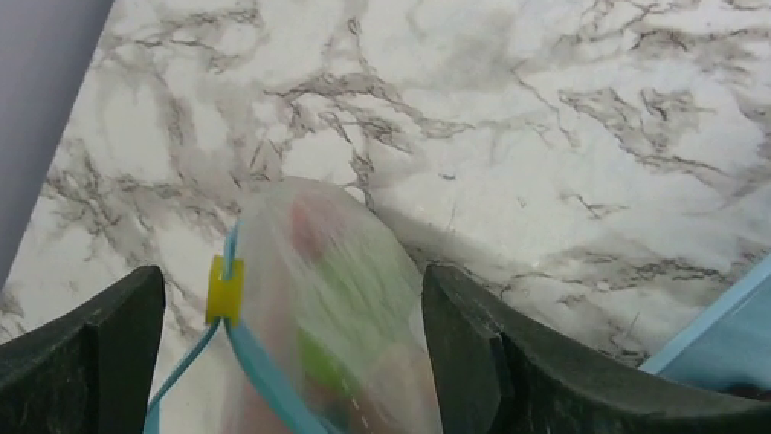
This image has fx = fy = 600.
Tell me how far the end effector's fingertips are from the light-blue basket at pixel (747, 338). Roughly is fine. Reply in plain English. Measured at the fingertips, my distance to the light-blue basket at pixel (747, 338) is 25 cm.
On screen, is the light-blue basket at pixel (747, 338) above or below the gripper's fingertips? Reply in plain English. The light-blue basket at pixel (747, 338) appears below the gripper's fingertips in the photo.
